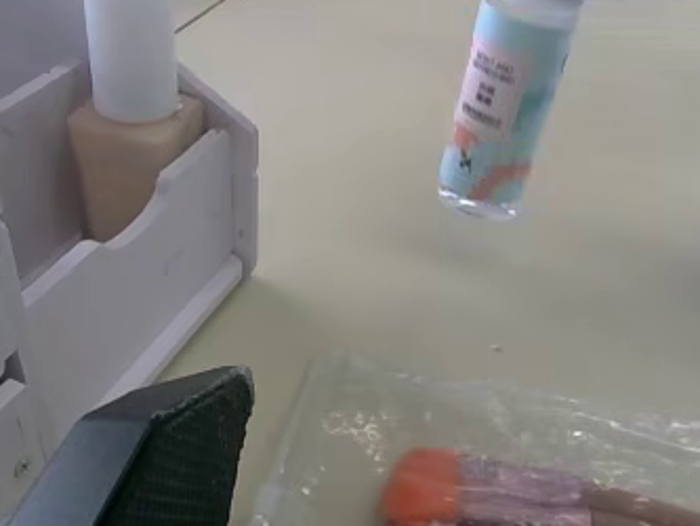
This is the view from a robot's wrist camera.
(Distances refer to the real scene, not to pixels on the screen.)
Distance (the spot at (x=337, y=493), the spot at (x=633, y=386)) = 0.117 metres
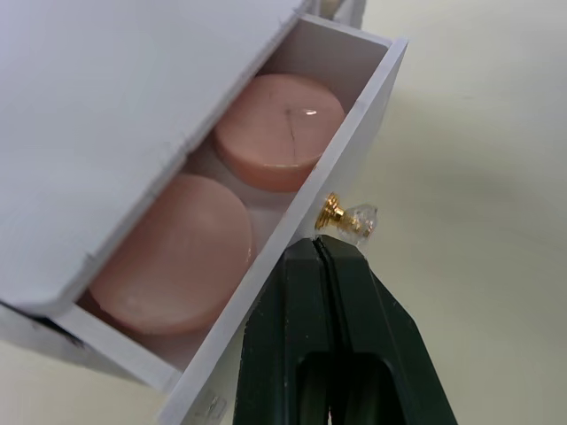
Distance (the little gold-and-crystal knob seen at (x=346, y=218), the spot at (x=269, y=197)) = 0.028 metres
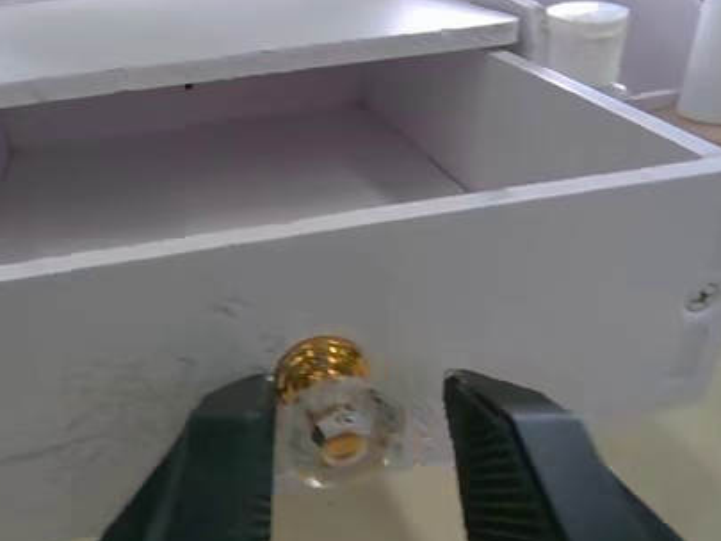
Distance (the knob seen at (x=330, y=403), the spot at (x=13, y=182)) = 0.156 metres
